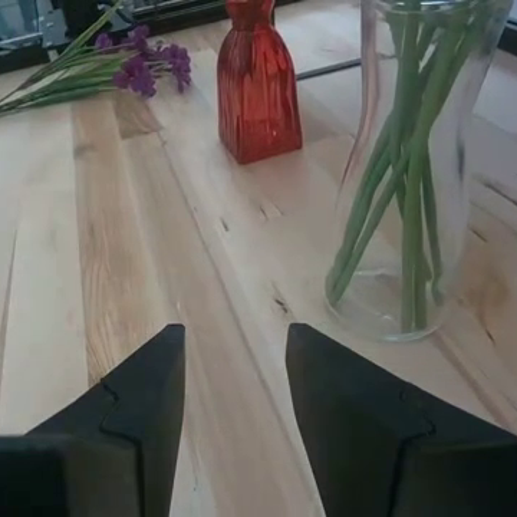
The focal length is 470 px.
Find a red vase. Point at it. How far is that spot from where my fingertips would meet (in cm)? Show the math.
Where the fingertips would meet: pixel (237, 340), depth ≈ 10.9 cm
Red vase: pixel (256, 78), depth ≈ 31.9 cm
Forward = object depth - fingertip depth = 31.9 - 10.9 = 21.0 cm
Right of the fingertips ≈ 3.4 cm
Down from the fingertips ≈ -14.4 cm
Total distance = sqrt(forward^2 + right^2 + down^2) = sqrt(21.0^2 + 3.4^2 + (-14.4)^2) = 25.7 cm
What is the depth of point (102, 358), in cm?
23.1
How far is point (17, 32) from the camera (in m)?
0.642
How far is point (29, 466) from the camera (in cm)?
3.5
